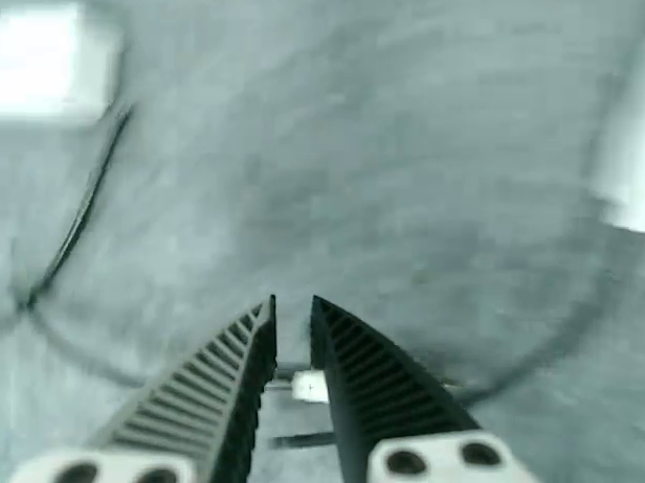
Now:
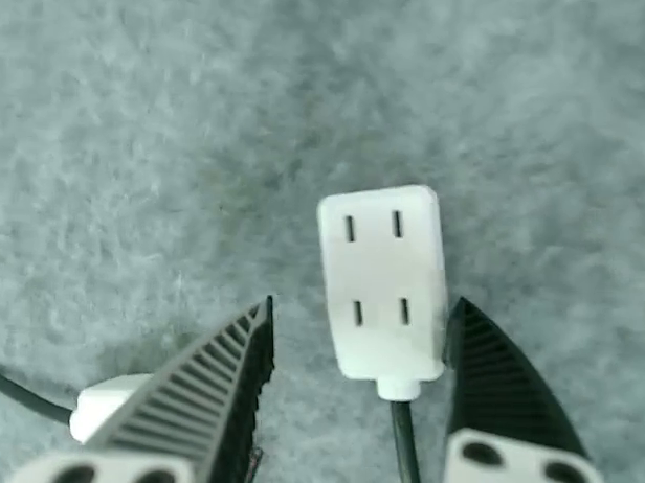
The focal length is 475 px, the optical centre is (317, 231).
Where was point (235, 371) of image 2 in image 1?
on the gripper
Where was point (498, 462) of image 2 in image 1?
on the gripper
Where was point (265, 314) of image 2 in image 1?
on the gripper
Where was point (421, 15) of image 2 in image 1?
out of view
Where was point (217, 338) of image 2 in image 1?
on the gripper
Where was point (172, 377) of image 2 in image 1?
on the gripper
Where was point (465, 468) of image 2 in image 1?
on the gripper
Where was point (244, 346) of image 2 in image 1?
on the gripper
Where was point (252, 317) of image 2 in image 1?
on the gripper
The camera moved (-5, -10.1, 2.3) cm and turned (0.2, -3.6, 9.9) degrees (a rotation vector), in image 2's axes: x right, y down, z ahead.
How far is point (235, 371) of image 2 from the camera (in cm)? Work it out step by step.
Match in image 1: it moves with the camera, so can't triangulate
Estimated depth ≈ 9.7 cm
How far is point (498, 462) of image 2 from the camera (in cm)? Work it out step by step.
Match in image 1: it moves with the camera, so can't triangulate
Estimated depth ≈ 7.4 cm
